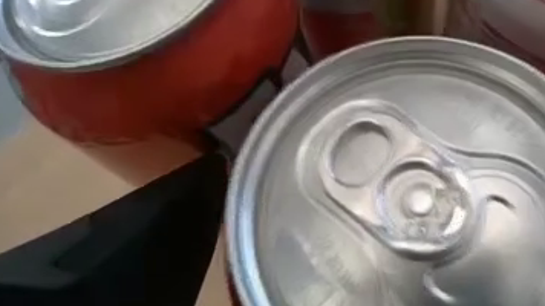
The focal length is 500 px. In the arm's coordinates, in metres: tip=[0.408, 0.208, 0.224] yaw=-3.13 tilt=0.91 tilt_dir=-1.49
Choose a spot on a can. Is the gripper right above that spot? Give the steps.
Can: pixel (429, 196)
Spot straight below the gripper: (389, 174)
Offset right in the picture: about 0.005 m
Offset up in the picture: about -0.019 m
Picture right, in the arm's axes = (cos(yaw), sin(yaw)) = (cos(-3.13), sin(-3.13)) = (-1.000, -0.012)
Picture up, in the arm's axes = (-sin(yaw), cos(yaw)) = (0.012, -1.000)
Move = offset right * picture right + offset up * picture up = 0.005 * (-1.000, -0.012) + (-0.019) * (0.012, -1.000) = (-0.005, 0.019) m
New position = tip + move = (0.408, 0.208) + (-0.005, 0.019) = (0.403, 0.227) m
Distance to move = sqrt((-0.005)^2 + 0.019^2) = 0.01965 m
Lined up (within 0.02 m)? 0.01965 < 0.02, so yes
